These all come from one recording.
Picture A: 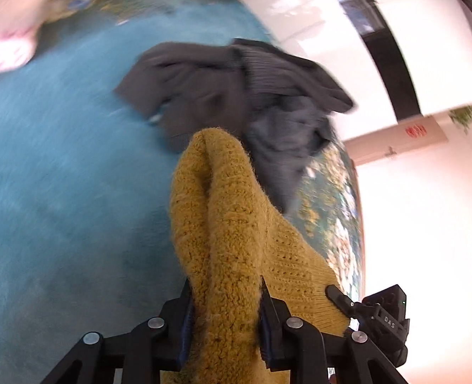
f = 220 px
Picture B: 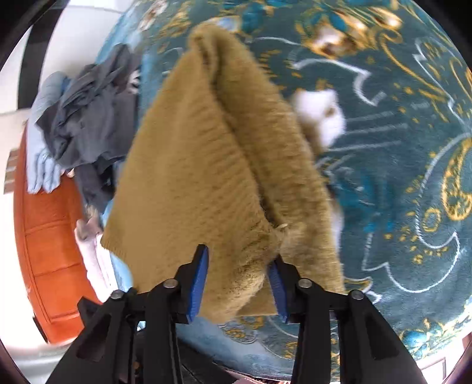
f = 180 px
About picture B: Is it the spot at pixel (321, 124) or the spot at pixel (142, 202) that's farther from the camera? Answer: the spot at pixel (142, 202)
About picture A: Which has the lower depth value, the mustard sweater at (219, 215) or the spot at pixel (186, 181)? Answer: The mustard sweater at (219, 215), by the look of it.
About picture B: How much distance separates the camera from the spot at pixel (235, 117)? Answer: Maybe 0.128 m.
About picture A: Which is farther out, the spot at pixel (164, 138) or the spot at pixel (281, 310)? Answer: My answer is the spot at pixel (164, 138).
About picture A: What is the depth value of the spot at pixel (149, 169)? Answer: It's roughly 0.266 m from the lens.
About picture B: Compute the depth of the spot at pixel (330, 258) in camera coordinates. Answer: That's 0.107 m.
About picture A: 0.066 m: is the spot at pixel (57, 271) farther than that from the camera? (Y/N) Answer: Y.
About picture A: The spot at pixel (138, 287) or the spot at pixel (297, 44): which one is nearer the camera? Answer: Going with the spot at pixel (138, 287).
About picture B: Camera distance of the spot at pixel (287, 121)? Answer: That's 0.108 m.
